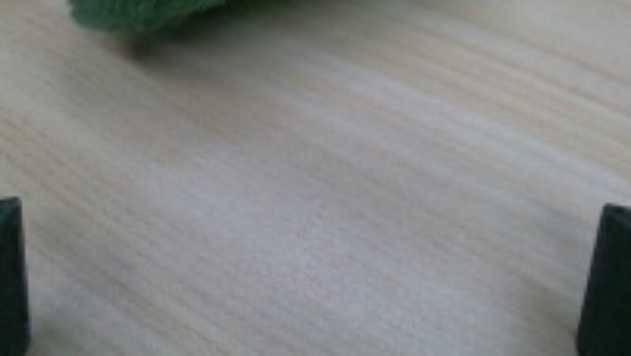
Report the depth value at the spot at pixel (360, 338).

10.4cm

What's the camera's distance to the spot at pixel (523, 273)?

11.2cm

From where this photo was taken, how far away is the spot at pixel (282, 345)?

10.2cm

